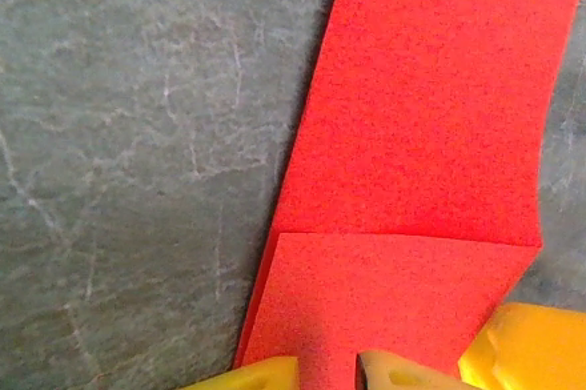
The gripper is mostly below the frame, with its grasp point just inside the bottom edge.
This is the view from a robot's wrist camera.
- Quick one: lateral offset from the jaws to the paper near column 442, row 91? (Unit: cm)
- Right: 2.5 cm.
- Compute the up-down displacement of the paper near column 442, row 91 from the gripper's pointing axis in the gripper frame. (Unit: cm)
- Up: 4.2 cm.
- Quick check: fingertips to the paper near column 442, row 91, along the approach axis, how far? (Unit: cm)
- ~3.8 cm.
